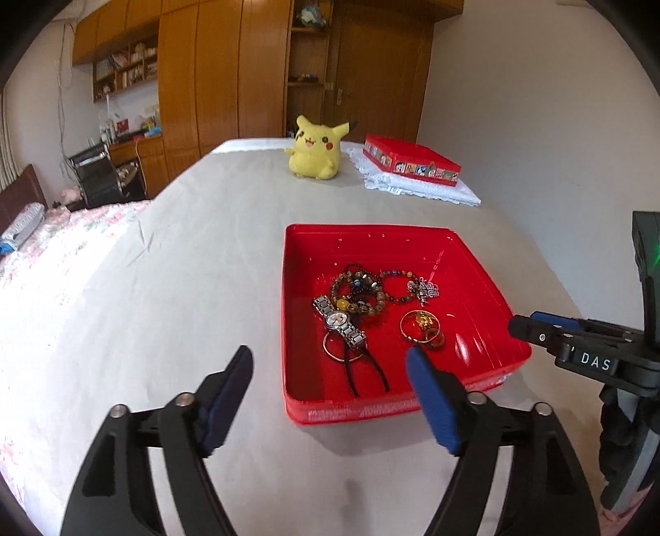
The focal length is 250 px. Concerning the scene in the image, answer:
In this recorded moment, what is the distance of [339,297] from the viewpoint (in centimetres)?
31.5

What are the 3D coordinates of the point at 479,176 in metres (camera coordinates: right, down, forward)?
(1.005, -0.699, 1.379)

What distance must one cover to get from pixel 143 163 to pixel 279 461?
8.518ft

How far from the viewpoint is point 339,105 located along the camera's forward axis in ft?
6.825

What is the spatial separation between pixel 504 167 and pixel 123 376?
5.732 ft

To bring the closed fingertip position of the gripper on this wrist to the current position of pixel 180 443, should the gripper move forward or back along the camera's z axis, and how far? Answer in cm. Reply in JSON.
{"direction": "back", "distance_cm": 8.1}

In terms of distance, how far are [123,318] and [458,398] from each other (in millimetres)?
375

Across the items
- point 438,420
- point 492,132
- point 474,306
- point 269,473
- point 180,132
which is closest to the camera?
point 438,420

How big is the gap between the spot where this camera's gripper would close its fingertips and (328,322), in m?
0.153

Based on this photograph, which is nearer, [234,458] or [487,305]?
[234,458]

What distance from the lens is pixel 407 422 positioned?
0.211 metres

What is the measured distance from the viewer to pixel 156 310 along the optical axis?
0.275 metres

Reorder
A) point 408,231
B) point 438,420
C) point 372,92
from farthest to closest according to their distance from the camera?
point 372,92
point 408,231
point 438,420

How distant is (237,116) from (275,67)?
1.625 ft

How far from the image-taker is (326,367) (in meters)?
0.251

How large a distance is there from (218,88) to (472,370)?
2232mm

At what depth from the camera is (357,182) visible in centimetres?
61.6

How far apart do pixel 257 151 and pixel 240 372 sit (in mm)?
874

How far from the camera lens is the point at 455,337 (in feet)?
0.948

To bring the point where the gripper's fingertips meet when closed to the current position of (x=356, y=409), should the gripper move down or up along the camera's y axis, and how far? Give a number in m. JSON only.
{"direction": "down", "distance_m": 0.067}

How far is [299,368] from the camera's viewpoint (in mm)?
248

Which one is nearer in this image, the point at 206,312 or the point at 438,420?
the point at 438,420

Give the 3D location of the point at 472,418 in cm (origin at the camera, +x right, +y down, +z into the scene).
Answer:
(4.6, 4.4, 6.3)

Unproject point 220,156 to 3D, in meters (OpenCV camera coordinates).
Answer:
(-0.375, -0.425, 0.736)

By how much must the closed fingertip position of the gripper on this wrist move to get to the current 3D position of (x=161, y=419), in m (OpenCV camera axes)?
(-0.052, 0.008, -0.074)

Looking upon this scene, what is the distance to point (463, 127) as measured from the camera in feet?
4.800

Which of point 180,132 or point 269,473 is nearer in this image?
point 269,473
